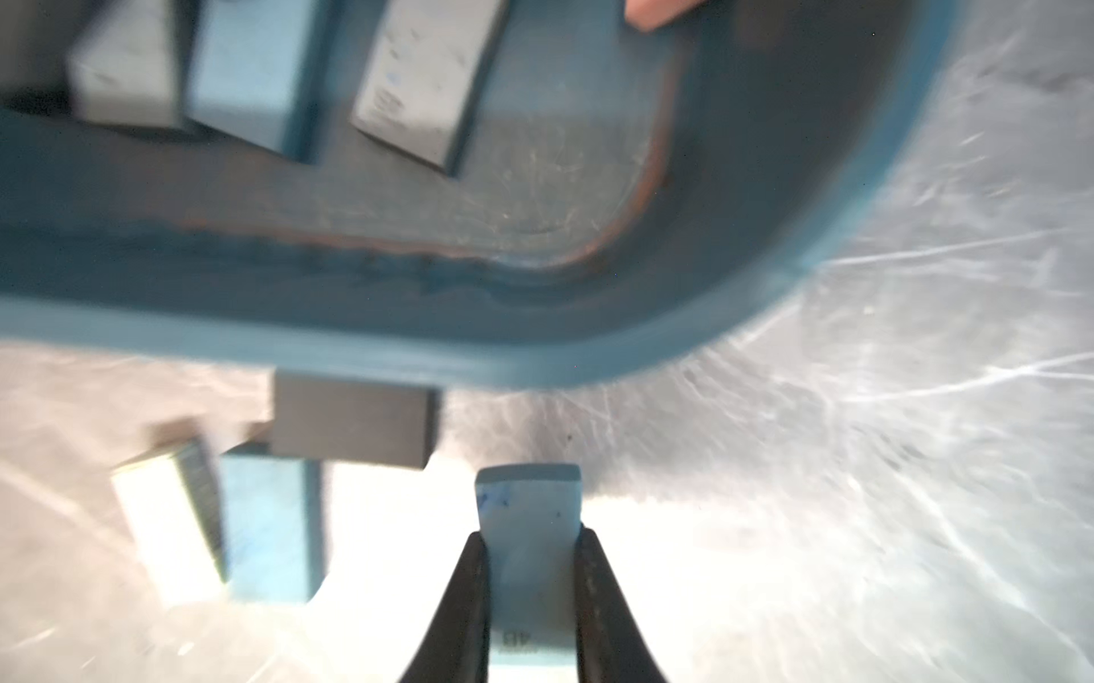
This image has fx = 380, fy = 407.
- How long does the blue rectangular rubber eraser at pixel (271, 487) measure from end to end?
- 44 mm
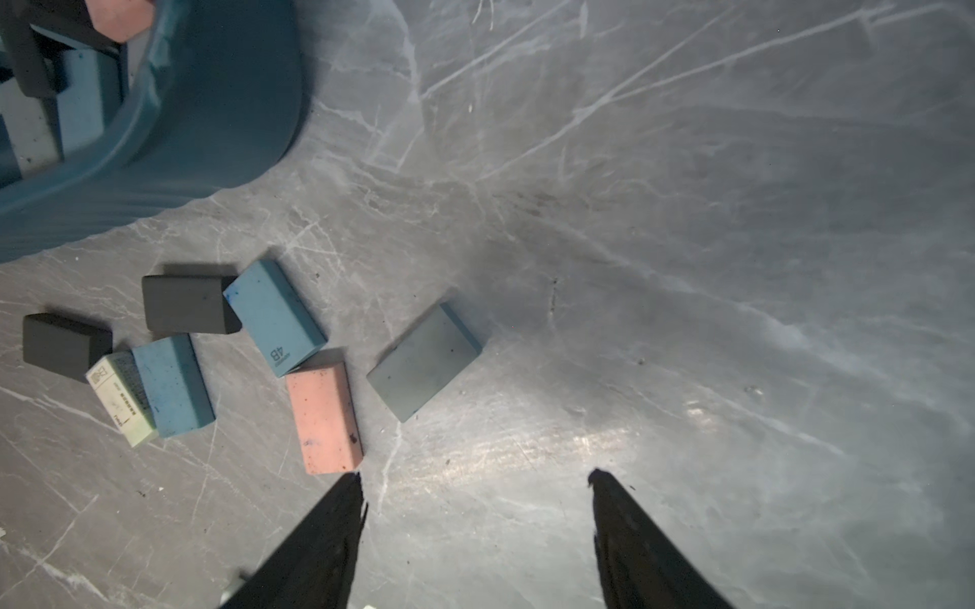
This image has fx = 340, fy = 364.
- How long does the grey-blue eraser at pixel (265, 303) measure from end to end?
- 45 mm
